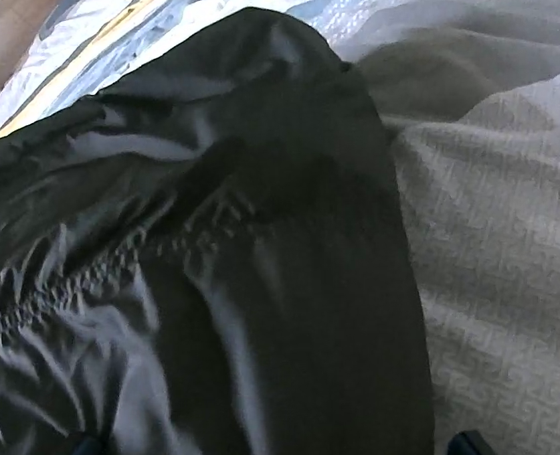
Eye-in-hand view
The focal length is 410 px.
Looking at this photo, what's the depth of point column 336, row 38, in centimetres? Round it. About 31 centimeters
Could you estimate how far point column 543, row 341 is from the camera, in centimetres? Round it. About 12 centimeters
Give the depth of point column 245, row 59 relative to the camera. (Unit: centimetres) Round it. About 20 centimeters
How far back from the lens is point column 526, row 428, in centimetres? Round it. About 11 centimeters
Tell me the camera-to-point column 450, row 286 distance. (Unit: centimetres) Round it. About 15 centimeters
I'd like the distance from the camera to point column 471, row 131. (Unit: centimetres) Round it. About 19 centimeters
